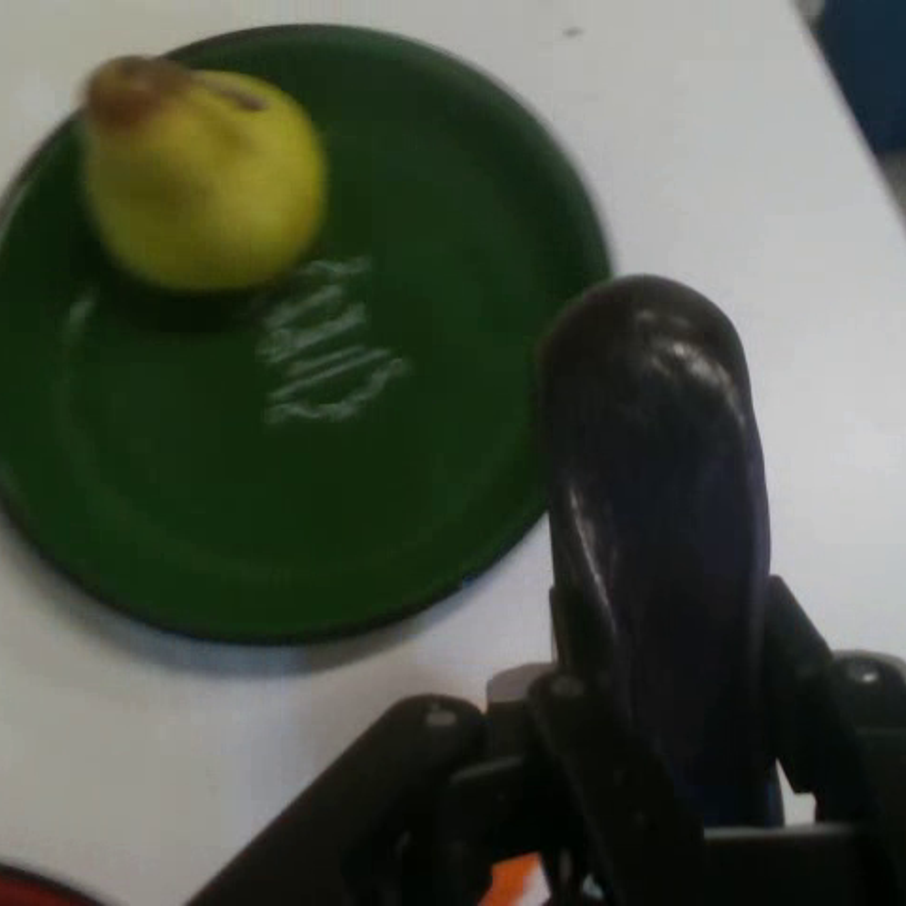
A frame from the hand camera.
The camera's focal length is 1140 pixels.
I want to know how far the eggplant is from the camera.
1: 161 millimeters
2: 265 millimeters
1
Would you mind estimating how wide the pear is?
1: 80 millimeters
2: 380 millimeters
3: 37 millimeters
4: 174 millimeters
1
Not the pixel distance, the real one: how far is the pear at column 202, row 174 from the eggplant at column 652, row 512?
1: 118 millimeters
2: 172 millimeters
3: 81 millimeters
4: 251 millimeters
4
